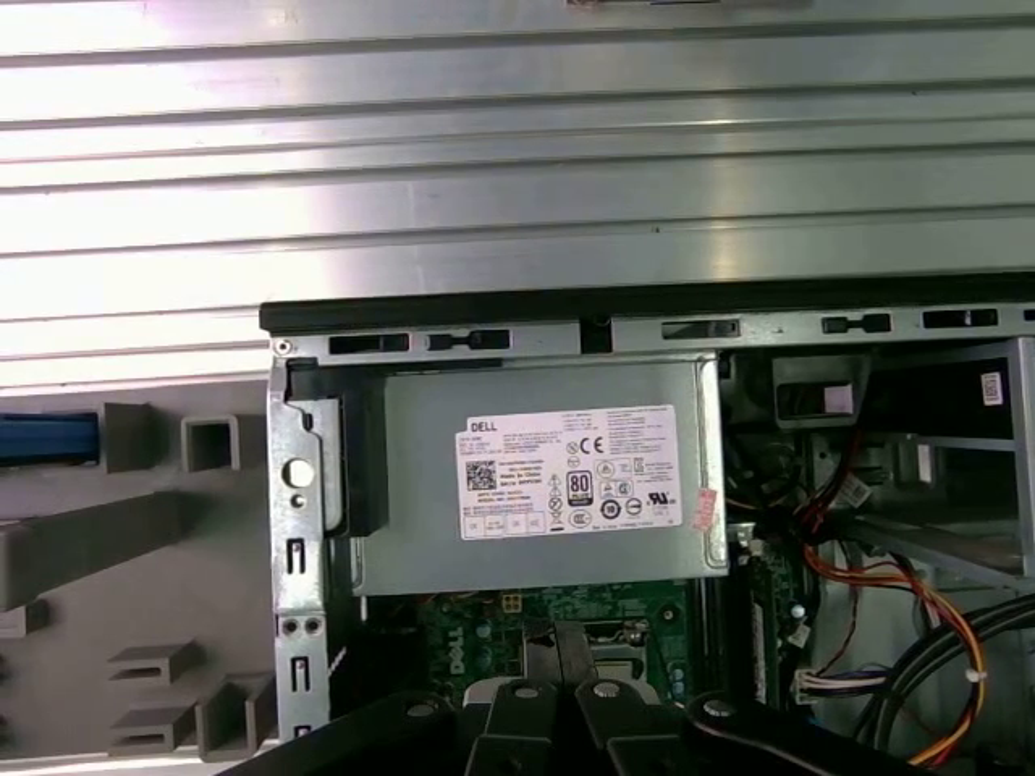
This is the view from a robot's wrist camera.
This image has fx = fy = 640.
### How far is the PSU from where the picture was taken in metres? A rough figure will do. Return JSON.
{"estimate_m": 0.22}

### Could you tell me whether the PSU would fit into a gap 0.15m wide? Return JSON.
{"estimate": true}

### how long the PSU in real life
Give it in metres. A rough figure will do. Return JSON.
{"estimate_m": 0.12}

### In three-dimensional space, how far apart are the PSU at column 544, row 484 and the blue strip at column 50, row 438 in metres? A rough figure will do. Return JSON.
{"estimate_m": 0.25}

